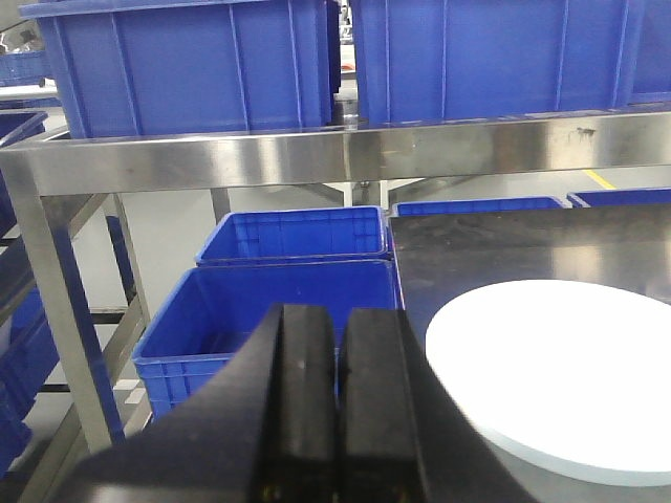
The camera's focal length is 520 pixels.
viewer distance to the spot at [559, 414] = 299 millimetres.
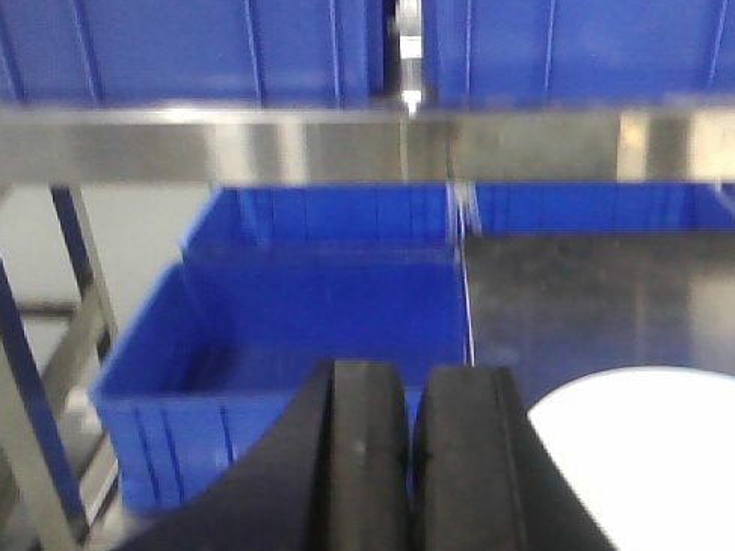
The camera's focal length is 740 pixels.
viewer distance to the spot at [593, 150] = 572 millimetres.
